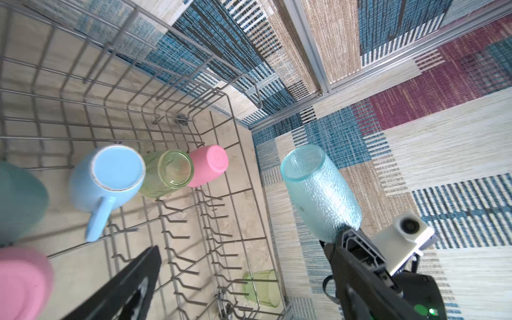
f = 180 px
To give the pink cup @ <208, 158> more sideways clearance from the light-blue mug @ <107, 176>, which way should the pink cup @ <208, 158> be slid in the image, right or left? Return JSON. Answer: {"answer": "right"}
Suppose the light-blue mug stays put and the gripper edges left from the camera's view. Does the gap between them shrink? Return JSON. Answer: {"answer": "yes"}
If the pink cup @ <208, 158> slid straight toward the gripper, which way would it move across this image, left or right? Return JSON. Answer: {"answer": "right"}
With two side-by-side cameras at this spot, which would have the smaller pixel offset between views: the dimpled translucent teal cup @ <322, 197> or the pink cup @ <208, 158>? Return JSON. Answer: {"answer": "the pink cup"}
